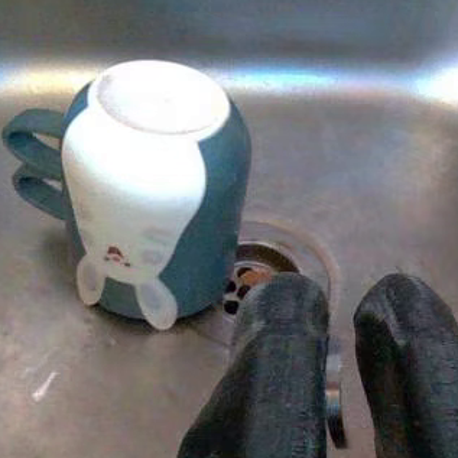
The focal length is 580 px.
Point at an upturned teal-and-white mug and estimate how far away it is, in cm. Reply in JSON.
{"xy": [156, 188], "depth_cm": 21.7}
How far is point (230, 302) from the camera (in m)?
0.294
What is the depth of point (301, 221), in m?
0.329
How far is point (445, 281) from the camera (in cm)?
32.3
